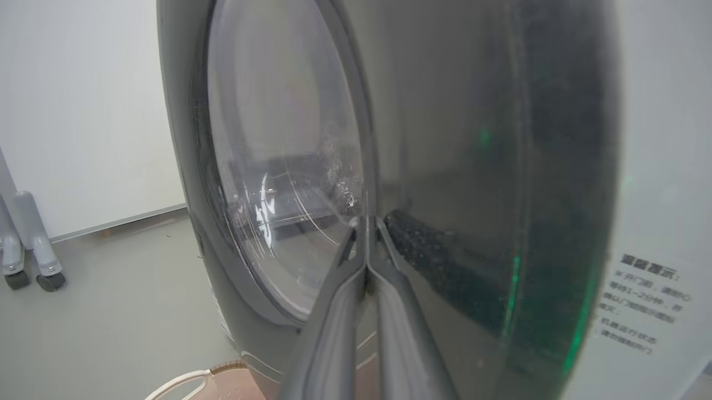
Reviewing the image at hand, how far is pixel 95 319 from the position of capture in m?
0.641

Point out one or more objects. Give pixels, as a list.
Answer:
- washing machine door (445,138)

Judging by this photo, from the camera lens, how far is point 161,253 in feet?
3.069

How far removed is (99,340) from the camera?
58.9 centimetres

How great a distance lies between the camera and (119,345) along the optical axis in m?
0.579

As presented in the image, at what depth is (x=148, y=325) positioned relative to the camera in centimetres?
63.6

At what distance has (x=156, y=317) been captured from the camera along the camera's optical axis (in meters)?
0.660

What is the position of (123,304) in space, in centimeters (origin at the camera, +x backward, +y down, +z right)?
(-70.1, 22.0, -61.6)

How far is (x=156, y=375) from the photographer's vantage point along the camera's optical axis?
1.704ft

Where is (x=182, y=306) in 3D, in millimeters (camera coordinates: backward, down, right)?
(-702, 223, -453)

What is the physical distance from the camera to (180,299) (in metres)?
0.726
